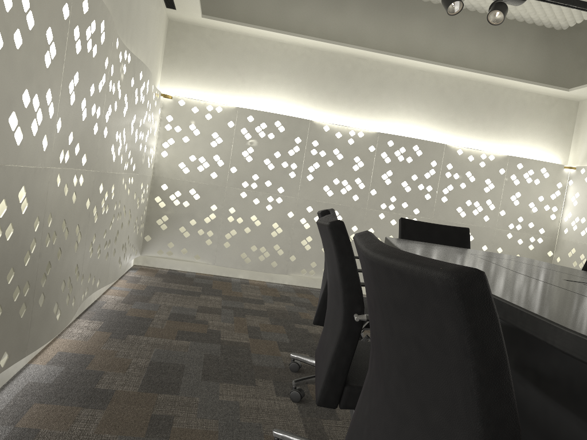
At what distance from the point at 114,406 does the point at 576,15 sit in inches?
166

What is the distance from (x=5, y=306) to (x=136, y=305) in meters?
1.50

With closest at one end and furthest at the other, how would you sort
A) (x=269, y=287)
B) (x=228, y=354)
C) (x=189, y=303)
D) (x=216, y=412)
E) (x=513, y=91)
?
(x=216, y=412)
(x=228, y=354)
(x=189, y=303)
(x=269, y=287)
(x=513, y=91)

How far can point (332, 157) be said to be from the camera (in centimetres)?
424

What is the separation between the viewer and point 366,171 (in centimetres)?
429

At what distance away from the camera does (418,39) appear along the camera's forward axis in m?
4.40

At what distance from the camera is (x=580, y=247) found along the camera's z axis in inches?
166

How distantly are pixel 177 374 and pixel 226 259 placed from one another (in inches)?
84.5

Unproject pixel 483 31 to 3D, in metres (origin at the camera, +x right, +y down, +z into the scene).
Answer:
(1.67, -1.66, 4.48)

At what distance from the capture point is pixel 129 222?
11.0 feet

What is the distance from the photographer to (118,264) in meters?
3.12

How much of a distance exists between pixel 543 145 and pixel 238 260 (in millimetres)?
2945

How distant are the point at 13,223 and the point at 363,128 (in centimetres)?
337

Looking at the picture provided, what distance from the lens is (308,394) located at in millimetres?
2067

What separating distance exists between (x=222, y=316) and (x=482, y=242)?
100 inches

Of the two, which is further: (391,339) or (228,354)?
(228,354)

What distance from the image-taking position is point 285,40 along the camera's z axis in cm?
419

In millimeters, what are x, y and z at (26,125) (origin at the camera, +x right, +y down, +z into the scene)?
(-741, -261, 1409)

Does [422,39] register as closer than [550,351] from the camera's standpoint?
No

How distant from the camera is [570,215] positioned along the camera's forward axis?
14.9ft

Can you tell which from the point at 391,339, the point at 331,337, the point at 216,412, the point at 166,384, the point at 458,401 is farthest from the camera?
the point at 166,384

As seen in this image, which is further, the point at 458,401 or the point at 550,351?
the point at 550,351

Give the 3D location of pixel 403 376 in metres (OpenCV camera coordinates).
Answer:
(0.15, 0.21, 0.68)
